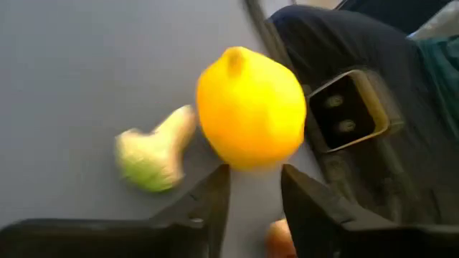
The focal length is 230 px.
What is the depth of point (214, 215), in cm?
7.1
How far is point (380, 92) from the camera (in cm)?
13.6
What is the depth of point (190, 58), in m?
0.150
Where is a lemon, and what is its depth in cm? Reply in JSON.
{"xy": [249, 107], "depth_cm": 8.6}
